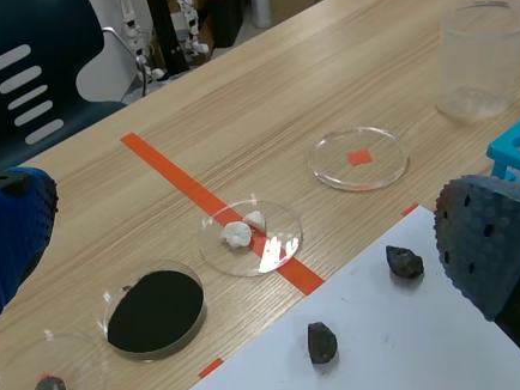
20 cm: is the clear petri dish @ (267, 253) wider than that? no
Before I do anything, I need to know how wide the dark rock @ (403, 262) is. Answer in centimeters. about 2.4 cm
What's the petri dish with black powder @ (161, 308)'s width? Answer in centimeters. about 8.5 cm
